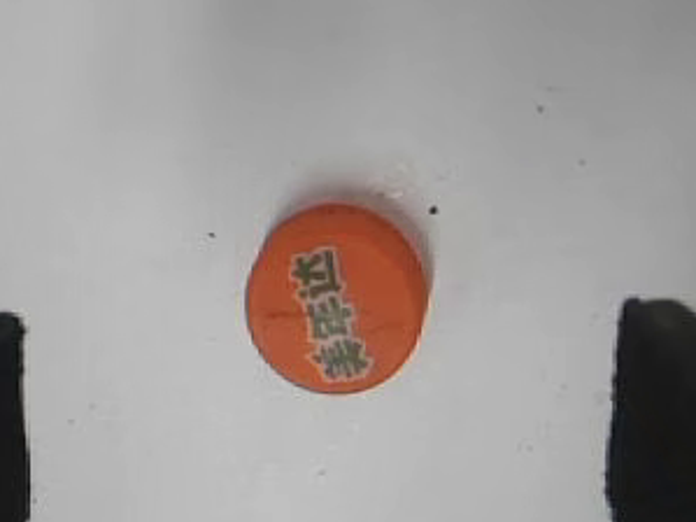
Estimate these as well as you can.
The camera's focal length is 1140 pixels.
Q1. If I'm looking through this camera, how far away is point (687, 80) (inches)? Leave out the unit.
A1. 6.8

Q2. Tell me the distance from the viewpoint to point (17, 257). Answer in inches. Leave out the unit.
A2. 7.7

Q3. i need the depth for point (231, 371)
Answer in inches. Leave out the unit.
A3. 7.8

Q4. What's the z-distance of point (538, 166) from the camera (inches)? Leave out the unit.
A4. 7.1

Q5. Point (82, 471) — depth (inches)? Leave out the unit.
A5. 8.2

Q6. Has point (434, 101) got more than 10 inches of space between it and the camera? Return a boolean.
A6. False

